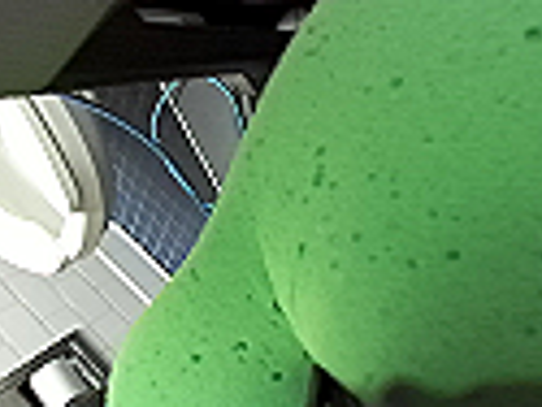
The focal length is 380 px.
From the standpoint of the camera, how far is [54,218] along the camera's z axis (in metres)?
0.702

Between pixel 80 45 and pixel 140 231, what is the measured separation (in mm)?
1155

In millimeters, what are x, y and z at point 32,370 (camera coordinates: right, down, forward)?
(-566, 397, 905)

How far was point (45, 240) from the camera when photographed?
0.671 m

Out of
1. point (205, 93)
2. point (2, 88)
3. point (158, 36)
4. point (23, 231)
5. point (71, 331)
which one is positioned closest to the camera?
point (2, 88)

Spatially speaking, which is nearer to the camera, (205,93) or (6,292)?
(205,93)

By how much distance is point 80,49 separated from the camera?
0.113m

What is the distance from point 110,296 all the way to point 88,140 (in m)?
0.662

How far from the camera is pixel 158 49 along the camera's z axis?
0.138 meters

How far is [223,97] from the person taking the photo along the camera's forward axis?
1.585 ft

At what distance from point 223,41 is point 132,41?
0.050 meters

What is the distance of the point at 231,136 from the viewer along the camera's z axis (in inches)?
19.35

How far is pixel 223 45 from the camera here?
0.168 meters

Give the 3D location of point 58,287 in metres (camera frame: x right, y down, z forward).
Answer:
(-0.600, 0.240, 1.080)

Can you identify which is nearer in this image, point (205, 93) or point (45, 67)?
point (45, 67)

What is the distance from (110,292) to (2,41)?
1.130 meters

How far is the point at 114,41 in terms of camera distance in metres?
0.123
